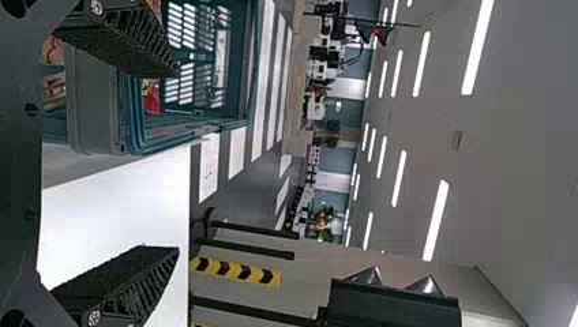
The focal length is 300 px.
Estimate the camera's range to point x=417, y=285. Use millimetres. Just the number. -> 1821
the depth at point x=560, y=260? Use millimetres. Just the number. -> 2004
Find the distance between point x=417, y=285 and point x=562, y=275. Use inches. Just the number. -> 42
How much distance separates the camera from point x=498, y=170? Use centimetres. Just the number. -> 284
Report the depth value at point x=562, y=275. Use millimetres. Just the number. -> 1979
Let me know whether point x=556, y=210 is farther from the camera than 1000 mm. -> Yes.
